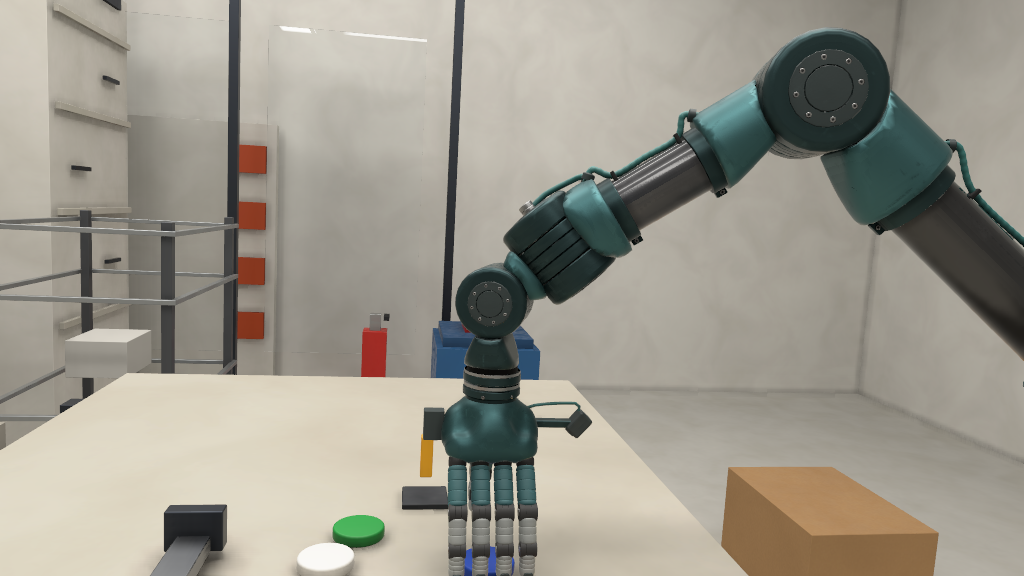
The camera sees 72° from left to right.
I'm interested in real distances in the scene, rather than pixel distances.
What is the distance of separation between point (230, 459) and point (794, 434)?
361.0 cm

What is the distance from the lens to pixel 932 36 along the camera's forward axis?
4441 mm

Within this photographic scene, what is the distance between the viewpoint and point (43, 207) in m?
2.974

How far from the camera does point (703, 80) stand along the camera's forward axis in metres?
4.591

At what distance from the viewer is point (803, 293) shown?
4878 mm

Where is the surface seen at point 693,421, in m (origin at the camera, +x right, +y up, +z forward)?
(1.068, -0.786, 4.122)

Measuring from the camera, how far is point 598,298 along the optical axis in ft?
15.291

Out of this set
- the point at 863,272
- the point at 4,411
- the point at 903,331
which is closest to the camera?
the point at 4,411

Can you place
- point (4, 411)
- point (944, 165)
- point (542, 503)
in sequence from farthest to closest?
point (4, 411)
point (542, 503)
point (944, 165)

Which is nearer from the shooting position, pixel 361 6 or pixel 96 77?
pixel 96 77

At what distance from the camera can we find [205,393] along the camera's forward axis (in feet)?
4.514

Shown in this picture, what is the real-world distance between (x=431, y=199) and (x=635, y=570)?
149.54 inches

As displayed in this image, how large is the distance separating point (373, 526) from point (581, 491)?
313mm

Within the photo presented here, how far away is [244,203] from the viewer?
4123 mm

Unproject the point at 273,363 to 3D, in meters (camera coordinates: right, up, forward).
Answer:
(-1.465, -0.464, 4.302)

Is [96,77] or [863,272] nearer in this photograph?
[96,77]

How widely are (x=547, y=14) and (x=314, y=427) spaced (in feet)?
12.397

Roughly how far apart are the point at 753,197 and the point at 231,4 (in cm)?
340.6

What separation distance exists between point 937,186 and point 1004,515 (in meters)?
3.117

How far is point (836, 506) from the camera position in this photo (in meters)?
2.176

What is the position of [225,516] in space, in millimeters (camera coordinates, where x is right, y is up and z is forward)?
(-310, -248, 759)

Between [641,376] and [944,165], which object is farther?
[641,376]

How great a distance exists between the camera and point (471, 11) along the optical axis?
432.1 cm
